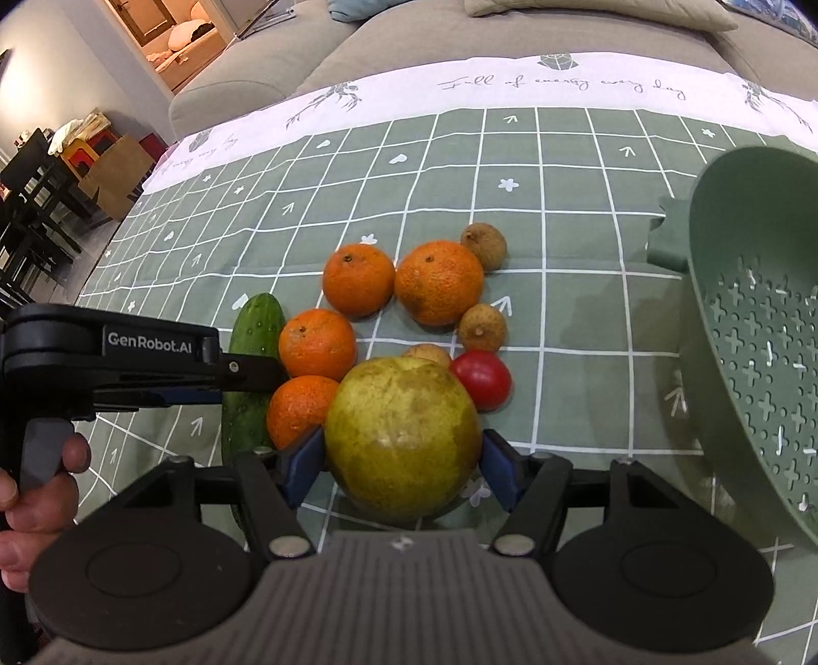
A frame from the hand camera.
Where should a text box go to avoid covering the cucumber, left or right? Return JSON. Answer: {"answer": "right"}
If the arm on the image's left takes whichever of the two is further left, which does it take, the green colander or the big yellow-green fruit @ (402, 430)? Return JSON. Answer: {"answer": "the big yellow-green fruit"}
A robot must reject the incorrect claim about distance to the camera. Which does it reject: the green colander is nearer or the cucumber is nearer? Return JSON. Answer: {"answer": "the cucumber is nearer"}
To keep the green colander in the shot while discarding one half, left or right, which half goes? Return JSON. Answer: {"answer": "left"}
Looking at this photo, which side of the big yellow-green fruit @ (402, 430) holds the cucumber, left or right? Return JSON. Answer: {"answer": "left"}
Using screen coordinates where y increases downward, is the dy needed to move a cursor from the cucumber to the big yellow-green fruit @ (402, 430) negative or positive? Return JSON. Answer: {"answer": "positive"}
